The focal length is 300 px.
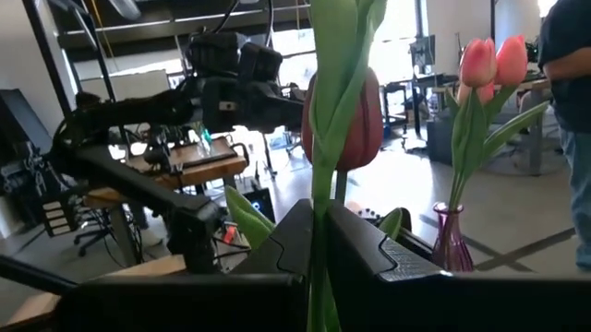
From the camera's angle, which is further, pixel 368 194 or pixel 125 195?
pixel 368 194

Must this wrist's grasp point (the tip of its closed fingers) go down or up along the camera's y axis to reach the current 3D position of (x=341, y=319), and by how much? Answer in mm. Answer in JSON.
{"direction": "down", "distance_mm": 25}

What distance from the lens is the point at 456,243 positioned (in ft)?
1.23

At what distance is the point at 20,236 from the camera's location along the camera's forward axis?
3400mm

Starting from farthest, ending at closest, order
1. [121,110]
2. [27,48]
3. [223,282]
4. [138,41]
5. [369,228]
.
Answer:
[138,41] → [27,48] → [121,110] → [369,228] → [223,282]

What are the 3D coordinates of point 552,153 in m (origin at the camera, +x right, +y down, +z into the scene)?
(2.421, -0.095, 2.773)

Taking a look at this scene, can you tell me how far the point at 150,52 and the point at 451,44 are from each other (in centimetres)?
433.5

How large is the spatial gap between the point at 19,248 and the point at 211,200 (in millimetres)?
3696

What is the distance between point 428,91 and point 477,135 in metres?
3.90

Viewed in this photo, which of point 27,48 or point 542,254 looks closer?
point 542,254

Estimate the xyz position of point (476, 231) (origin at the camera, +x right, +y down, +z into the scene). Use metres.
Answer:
(1.226, 0.452, 2.001)

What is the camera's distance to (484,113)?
1.051 feet

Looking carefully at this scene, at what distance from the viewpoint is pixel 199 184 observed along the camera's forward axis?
1.55 metres

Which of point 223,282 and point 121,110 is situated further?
point 121,110

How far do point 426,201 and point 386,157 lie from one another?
1507mm

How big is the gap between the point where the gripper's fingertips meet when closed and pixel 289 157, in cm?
444.1

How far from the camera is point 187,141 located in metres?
2.44

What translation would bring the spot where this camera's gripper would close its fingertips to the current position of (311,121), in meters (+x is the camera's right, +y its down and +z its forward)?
(-0.004, -0.033, -0.005)

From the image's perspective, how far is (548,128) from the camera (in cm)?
283.2

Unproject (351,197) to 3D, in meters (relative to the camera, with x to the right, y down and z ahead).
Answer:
(0.566, 0.333, 2.943)

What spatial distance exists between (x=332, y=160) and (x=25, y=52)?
4.90 meters

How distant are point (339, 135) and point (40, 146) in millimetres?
4475

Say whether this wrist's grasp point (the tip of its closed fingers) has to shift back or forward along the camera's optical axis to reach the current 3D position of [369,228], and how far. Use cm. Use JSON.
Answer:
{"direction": "back", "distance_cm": 2.9}

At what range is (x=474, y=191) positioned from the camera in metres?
2.55

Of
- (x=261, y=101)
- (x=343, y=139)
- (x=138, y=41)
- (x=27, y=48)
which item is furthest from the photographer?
(x=138, y=41)

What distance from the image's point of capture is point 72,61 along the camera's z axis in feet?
13.03

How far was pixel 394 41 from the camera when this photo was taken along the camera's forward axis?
4645mm
